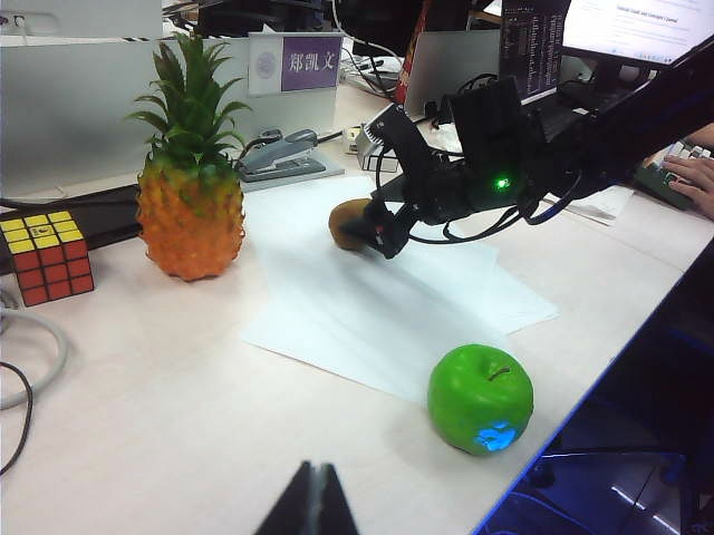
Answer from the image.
The pineapple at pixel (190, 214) is located 0.41 metres from the end effector's fingertips.
To reach the green apple, the hand has to go right.
For the fingertips to be even with the green apple, the arm must advance 0.21 metres.
